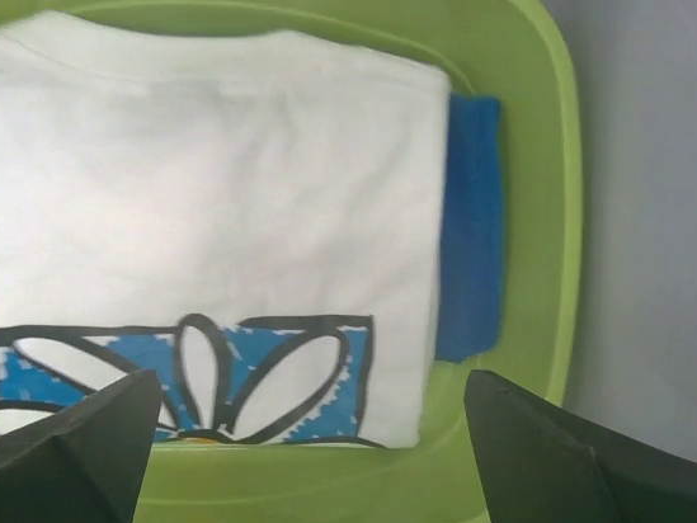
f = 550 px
* **the white cloth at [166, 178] offset from gripper (L/R) (m):** 0.074 to the left
* **the white cloth depth value (m):** 0.279
